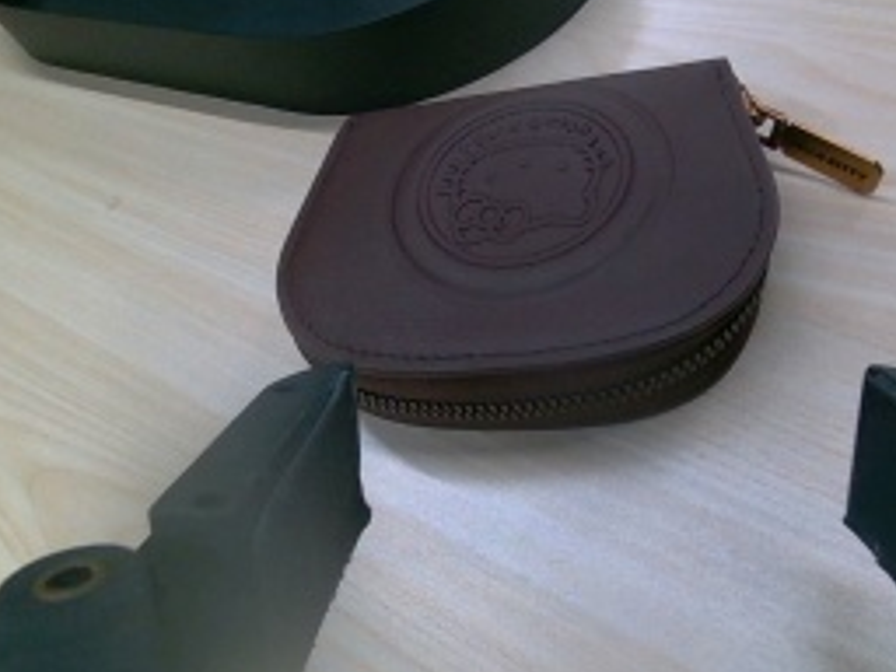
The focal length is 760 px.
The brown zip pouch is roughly 4.1 in across.
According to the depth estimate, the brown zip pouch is 6.1 in from the camera.
